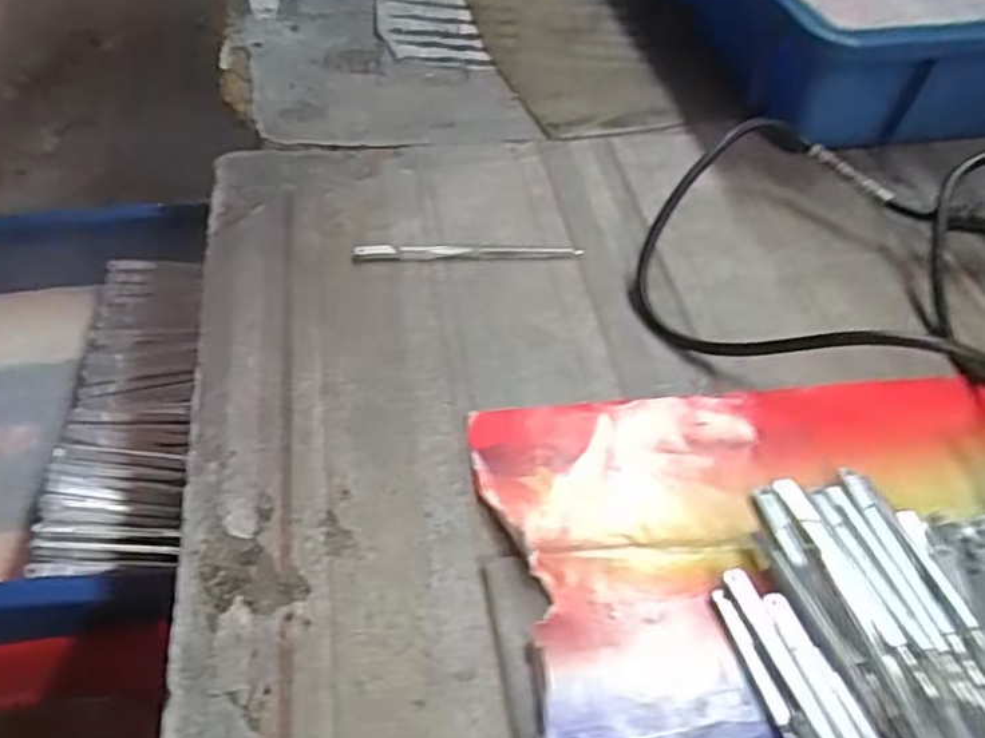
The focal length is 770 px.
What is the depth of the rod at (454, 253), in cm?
37.4
